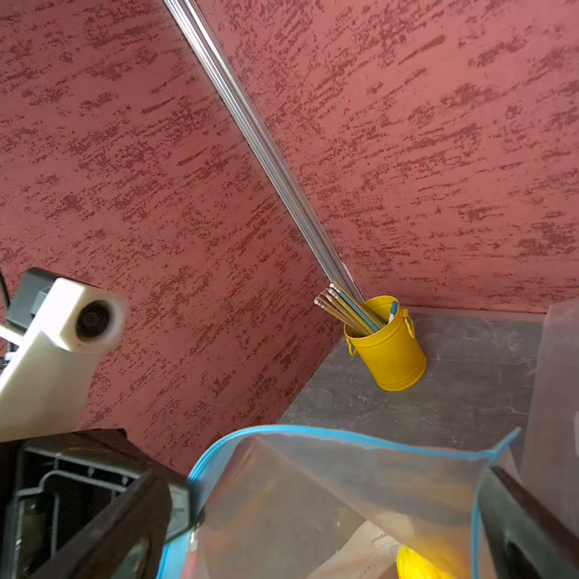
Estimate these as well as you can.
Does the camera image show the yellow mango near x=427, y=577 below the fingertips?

yes

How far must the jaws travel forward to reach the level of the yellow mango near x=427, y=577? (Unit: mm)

56

